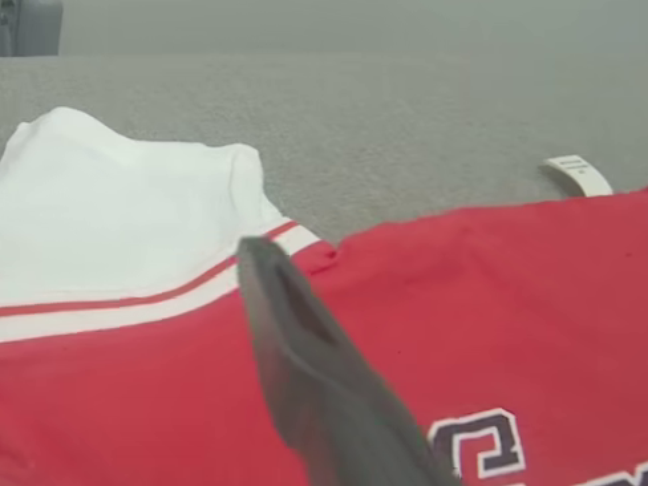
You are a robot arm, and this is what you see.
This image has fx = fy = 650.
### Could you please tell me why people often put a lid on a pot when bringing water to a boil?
A lid traps heat and steam, so the water boils sooner.

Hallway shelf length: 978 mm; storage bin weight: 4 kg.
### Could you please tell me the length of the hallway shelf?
The hallway shelf is 978 mm long.

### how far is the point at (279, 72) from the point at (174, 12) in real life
approx. 0.290 meters

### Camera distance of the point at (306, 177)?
approx. 0.333 meters

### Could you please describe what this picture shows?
A red and white garment with striped trim and dark, white-outlined lettering lies on a grey surface, with a dark gripper finger in front of it.

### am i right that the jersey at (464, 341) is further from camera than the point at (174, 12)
no

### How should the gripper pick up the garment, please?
Pinch a fold gently and lift slowly.

